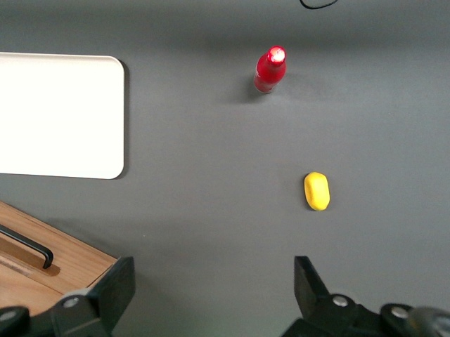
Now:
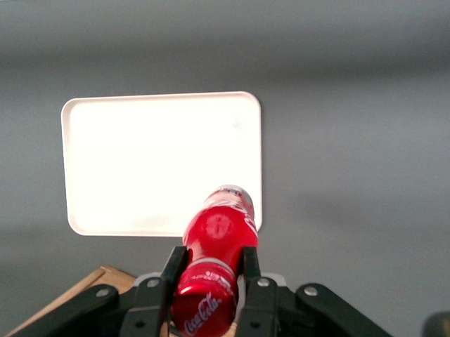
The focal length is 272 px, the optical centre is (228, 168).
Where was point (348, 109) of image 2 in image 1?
[194, 79]
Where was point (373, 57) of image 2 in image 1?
[215, 37]
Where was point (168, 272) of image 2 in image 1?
on the gripper
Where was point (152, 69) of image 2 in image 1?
[35, 33]
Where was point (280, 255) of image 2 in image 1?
[138, 196]
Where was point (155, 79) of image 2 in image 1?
[38, 42]
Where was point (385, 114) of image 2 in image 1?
[223, 85]
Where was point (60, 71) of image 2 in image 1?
out of view
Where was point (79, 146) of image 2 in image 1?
out of view
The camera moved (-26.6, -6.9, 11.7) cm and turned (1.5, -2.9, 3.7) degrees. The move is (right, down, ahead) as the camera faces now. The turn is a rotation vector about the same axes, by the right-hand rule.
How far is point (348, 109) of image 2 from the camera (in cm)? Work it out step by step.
Same point in image 1: (194, 79)
Lens distortion: small
Corrected for the turn = (194, 79) rotated by (-1.5, 2.9, -3.7) degrees = (203, 89)
Disparity in x = 203 - 348 = -145 px
Pixels from centre = 203 - 228 = -25 px
Depth = (focal length * move right - pixels from centre * move ahead) / disparity = (272 * (-26.6) - (-25) * 11.7) / (-145) = (-7235.2 - (-292.5)) / (-145) = -6942.7 / (-145) = 47.9 cm
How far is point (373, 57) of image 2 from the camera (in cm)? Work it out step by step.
Same point in image 1: (215, 37)
Lens distortion: small
Corrected for the turn = (215, 37) rotated by (-1.5, 2.9, -3.7) degrees = (221, 47)
Disparity in x = 221 - 373 = -152 px
Pixels from centre = 221 - 228 = -7 px
Depth = (focal length * move right - pixels from centre * move ahead) / disparity = (272 * (-26.6) - (-7) * 11.7) / (-152) = (-7235.2 - (-81.9)) / (-152) = -7153.3 / (-152) = 47.1 cm
